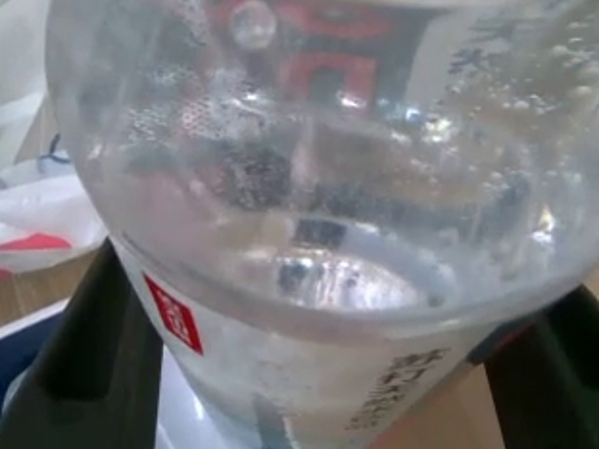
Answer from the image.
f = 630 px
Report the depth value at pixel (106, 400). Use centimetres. 8.0 centimetres
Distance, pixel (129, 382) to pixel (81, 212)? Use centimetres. 10.7 centimetres
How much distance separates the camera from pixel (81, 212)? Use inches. 7.0 inches
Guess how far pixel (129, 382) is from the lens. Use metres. 0.084 metres
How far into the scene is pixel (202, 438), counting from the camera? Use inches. 7.1 inches
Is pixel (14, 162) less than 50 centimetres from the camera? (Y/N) Y
